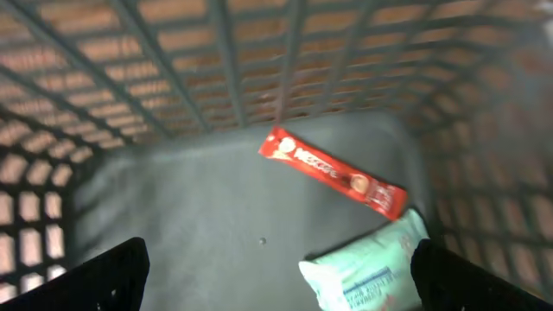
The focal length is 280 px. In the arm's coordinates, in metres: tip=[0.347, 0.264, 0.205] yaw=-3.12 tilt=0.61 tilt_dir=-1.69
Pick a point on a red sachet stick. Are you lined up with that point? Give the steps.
Red sachet stick: at (333, 174)
Where the gripper would land if it went straight down: (258, 216)
Offset right in the image ≈ 0.074 m
Offset up in the image ≈ 0.043 m
Image right, in the arm's axes = (cos(yaw), sin(yaw)) = (cos(-3.12), sin(-3.12)) = (-1.000, -0.022)
Image up, in the arm's axes = (-sin(yaw), cos(yaw)) = (0.022, -1.000)
Move = offset right · image right + offset up · image up = 0.074 · (-1.000, -0.022) + 0.043 · (0.022, -1.000) = (-0.073, -0.045) m
Goal = tip + move = (0.347, 0.264) + (-0.073, -0.045) = (0.274, 0.219) m
Distance to move = √((-0.073)² + (-0.045)²) = 0.086 m
Lined up (within 0.02 m)? 0.086 ≥ 0.02, so no
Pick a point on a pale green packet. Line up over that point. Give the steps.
Pale green packet: at (367, 268)
Where the gripper would land if it went straight down: (258, 216)
Offset right in the image ≈ 0.100 m
Offset up in the image ≈ -0.045 m
Image right, in the arm's axes = (cos(yaw), sin(yaw)) = (cos(-3.12), sin(-3.12)) = (-1.000, -0.022)
Image up, in the arm's axes = (-sin(yaw), cos(yaw)) = (0.022, -1.000)
Move = offset right · image right + offset up · image up = 0.100 · (-1.000, -0.022) + (-0.045) · (0.022, -1.000) = (-0.101, 0.043) m
Goal = tip + move = (0.347, 0.264) + (-0.101, 0.043) = (0.246, 0.307) m
Distance to move = √((-0.101)² + 0.043²) = 0.110 m
Lined up already (within 0.02 m)? 0.110 ≥ 0.02, so no
